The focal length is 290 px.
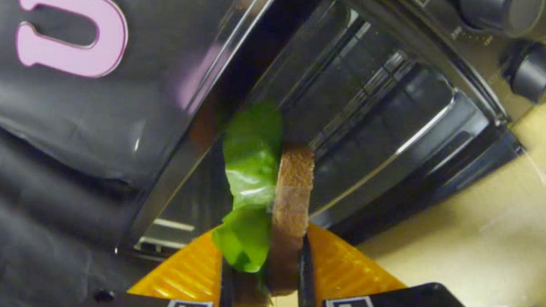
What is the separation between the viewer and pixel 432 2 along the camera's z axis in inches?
2.92

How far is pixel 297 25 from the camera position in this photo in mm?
81

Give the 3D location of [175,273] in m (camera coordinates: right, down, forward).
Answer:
(-0.033, 0.050, 0.092)

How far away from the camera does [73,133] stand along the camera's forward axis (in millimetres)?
699

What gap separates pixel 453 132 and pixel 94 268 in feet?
3.02

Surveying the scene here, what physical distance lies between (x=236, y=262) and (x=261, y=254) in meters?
0.01

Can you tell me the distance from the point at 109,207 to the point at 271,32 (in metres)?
0.89

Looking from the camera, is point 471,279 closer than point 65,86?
Yes

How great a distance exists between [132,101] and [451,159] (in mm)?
697

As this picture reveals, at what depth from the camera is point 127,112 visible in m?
0.69

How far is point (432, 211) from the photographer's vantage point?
0.21 meters

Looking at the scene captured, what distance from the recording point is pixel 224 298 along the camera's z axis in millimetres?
81

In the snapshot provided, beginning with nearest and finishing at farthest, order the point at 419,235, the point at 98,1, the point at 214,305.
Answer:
the point at 214,305 < the point at 419,235 < the point at 98,1

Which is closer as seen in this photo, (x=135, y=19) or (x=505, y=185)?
(x=505, y=185)

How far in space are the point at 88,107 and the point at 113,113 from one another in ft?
0.24

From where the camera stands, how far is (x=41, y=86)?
57.2 cm

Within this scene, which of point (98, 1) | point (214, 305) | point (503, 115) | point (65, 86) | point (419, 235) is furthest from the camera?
point (65, 86)

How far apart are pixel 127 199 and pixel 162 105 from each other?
1.227 ft

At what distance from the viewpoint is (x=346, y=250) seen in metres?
0.11

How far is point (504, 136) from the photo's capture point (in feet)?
0.50

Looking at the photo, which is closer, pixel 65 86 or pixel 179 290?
pixel 179 290

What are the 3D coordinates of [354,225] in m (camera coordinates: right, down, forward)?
(0.069, 0.073, 0.240)

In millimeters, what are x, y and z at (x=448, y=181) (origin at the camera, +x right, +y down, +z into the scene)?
(127, 29, 186)
